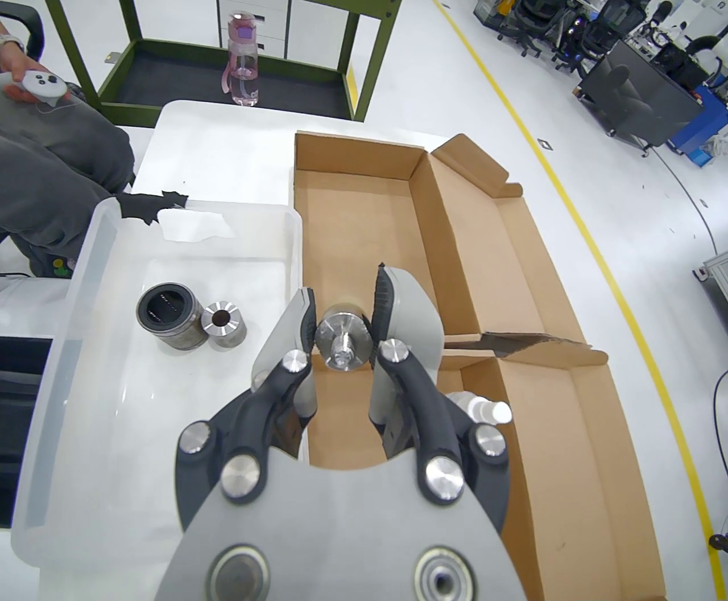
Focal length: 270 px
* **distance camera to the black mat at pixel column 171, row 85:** 0.743 m
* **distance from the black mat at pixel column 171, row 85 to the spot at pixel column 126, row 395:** 0.892 m
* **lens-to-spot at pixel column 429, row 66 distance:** 2.098 m
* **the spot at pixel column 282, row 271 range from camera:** 0.373 m
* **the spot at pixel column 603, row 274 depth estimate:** 1.473 m
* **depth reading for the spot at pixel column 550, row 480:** 0.276 m
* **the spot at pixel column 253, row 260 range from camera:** 0.369 m
